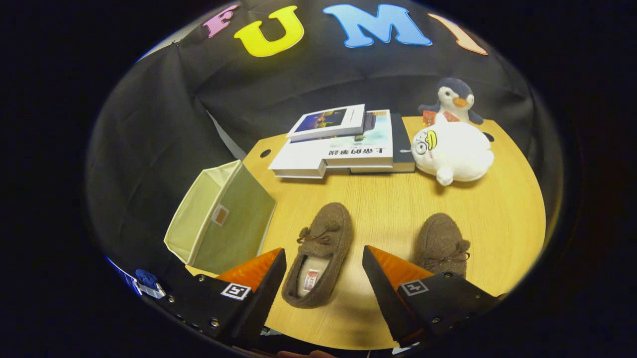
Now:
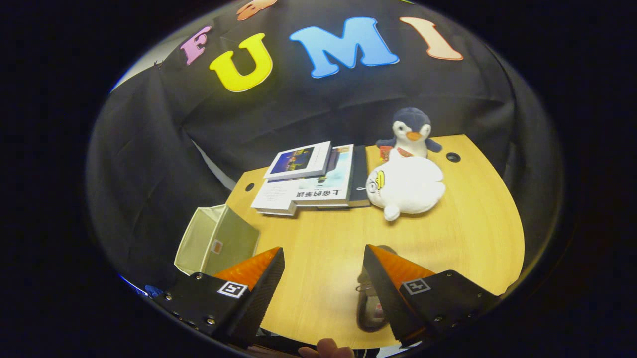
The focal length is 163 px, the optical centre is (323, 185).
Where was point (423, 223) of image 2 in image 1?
[472, 194]
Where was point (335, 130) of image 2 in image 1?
[365, 98]
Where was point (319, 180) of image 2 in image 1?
[356, 138]
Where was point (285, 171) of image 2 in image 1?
[314, 129]
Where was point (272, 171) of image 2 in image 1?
[298, 129]
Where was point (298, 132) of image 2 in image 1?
[325, 98]
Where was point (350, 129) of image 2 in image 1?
[383, 98]
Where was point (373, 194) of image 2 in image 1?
[423, 155]
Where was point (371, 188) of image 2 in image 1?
[420, 148]
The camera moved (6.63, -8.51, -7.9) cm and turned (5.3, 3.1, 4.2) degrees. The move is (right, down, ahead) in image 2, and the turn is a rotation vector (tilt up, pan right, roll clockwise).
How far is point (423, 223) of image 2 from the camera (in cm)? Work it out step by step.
Match in image 1: (472, 194)
Lens distortion: too large to triangulate
Estimated depth ≈ 35.0 cm
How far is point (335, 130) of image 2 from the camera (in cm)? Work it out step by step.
Match in image 1: (365, 98)
Lens distortion: too large to triangulate
Estimated depth ≈ 68.2 cm
